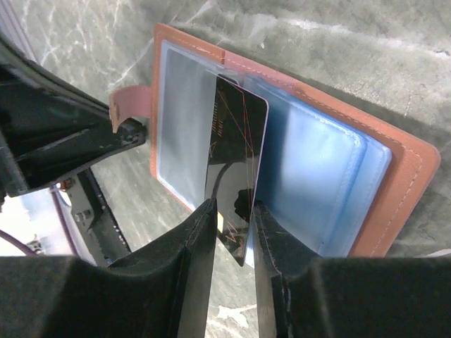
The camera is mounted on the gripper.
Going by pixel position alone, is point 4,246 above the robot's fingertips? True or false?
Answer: false
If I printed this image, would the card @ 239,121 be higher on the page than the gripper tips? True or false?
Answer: true
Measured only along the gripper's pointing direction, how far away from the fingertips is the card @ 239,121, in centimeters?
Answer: 2.0
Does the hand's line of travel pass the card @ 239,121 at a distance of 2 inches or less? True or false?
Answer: true
